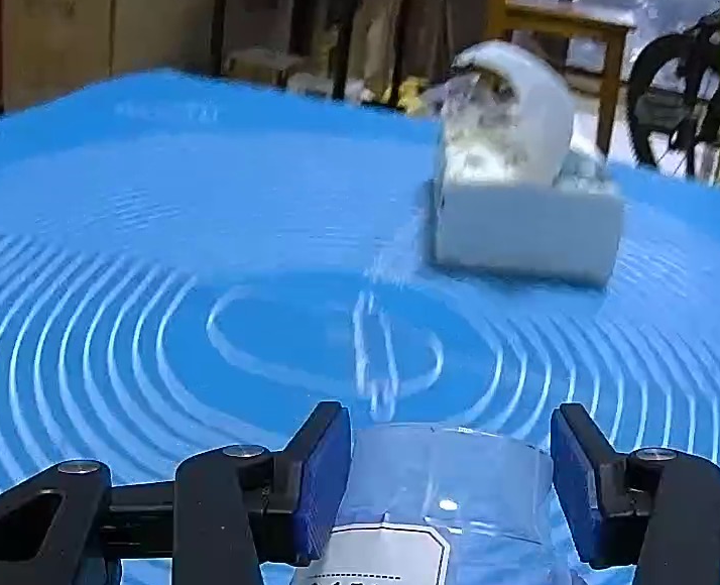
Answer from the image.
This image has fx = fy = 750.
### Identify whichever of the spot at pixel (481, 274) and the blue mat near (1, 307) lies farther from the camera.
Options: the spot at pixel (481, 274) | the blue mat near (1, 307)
the spot at pixel (481, 274)

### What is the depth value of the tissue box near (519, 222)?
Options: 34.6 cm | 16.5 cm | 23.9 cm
34.6 cm

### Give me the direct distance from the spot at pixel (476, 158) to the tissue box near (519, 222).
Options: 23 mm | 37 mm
37 mm

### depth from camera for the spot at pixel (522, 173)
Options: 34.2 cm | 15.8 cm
34.2 cm

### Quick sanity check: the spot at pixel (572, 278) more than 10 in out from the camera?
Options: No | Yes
Yes

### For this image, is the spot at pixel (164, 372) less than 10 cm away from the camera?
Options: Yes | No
No

